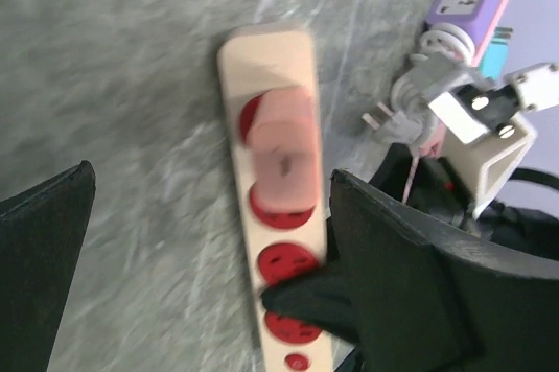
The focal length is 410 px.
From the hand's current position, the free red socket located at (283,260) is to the right.
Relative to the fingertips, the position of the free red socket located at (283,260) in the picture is lower.
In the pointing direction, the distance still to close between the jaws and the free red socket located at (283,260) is 1.1 centimeters.
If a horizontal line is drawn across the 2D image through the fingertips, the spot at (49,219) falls below it.
